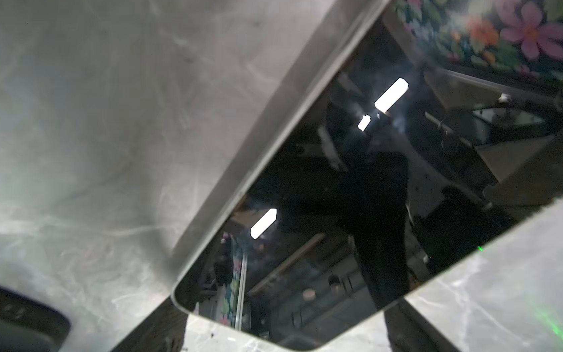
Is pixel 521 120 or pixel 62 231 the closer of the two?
pixel 521 120

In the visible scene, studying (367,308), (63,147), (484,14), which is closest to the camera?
(484,14)

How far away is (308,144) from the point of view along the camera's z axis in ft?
0.21

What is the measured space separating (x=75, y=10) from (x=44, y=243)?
0.09 meters

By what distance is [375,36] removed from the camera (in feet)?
0.17

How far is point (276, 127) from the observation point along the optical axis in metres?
0.06

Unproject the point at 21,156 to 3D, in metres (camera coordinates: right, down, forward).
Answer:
(-0.083, -0.006, 0.072)

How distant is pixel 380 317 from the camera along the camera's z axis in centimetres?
9.7

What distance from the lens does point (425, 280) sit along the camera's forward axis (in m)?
0.08

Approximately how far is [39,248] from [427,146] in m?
0.15

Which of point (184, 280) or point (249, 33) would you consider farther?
point (184, 280)

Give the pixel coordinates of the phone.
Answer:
[347, 195]

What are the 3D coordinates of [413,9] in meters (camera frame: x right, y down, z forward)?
(0.028, -0.033, 0.047)

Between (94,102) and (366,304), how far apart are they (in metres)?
0.11

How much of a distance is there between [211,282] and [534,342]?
15.7 cm

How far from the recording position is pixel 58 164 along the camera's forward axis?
72 mm

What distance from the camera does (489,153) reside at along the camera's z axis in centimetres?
6.1

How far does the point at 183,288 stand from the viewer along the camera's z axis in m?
0.09
